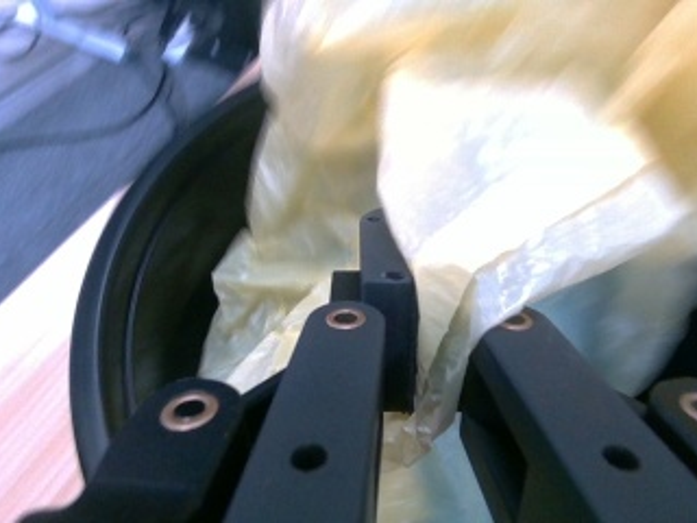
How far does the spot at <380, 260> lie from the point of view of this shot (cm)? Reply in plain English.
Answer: In camera coordinates, the spot at <380, 260> has a depth of 9.4 centimetres.
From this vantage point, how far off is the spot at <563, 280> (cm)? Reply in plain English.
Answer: The spot at <563, 280> lies at roughly 8.4 centimetres from the camera.
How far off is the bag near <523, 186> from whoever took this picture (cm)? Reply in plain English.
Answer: The distance from the camera to the bag near <523, 186> is 9.1 centimetres.
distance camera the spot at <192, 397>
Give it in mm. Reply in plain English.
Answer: From the viewpoint of this photo, the spot at <192, 397> is 64 millimetres away.
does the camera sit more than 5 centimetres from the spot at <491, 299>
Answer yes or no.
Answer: yes
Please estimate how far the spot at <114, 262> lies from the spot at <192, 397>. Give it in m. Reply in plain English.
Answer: The segment joining the spot at <114, 262> and the spot at <192, 397> has a length of 0.104 metres.
